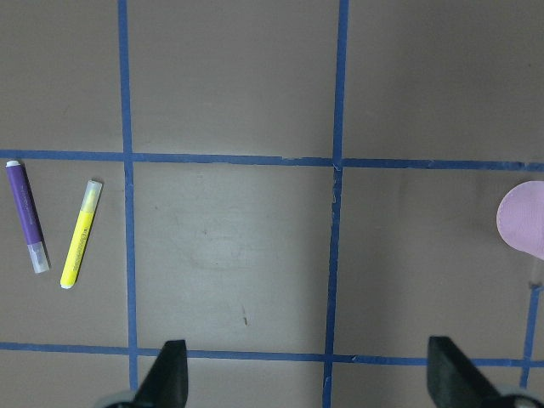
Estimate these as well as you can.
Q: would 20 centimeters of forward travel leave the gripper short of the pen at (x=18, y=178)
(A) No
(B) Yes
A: B
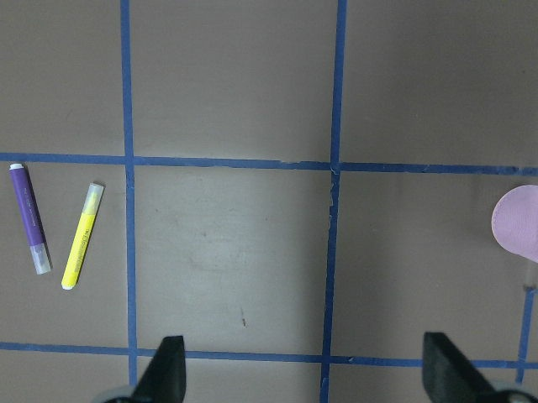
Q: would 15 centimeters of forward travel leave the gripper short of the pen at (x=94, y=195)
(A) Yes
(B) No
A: A
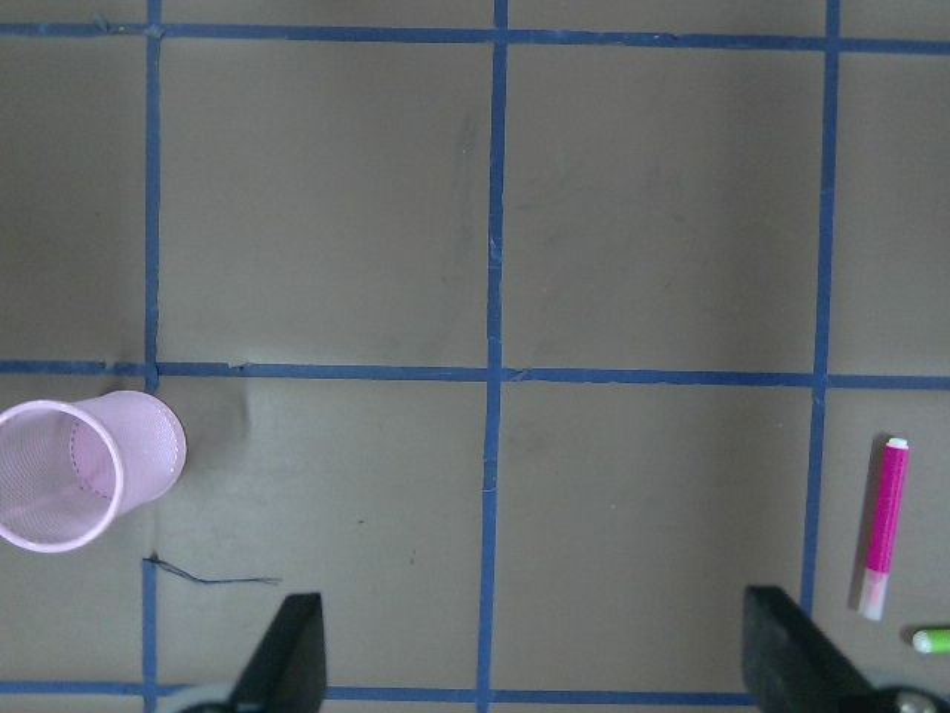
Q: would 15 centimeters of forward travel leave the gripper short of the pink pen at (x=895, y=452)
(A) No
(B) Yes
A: B
